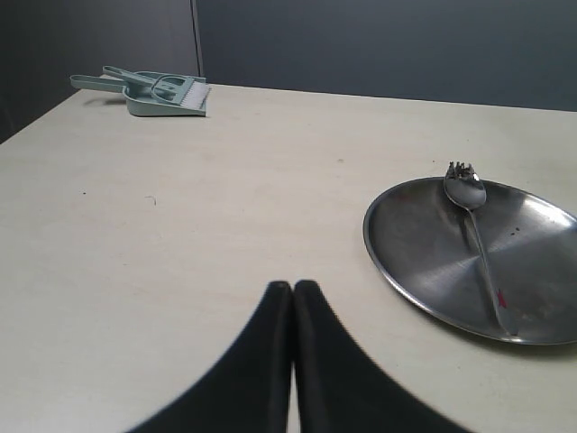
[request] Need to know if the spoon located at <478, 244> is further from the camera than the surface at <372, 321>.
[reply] Yes
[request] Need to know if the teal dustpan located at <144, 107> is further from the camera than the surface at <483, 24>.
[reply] No
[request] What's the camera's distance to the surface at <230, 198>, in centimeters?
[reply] 45.2 centimeters
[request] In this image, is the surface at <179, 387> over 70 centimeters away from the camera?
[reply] No
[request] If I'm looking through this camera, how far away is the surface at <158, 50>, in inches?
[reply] 41.1 inches
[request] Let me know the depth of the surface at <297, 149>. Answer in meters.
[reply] 0.537 meters
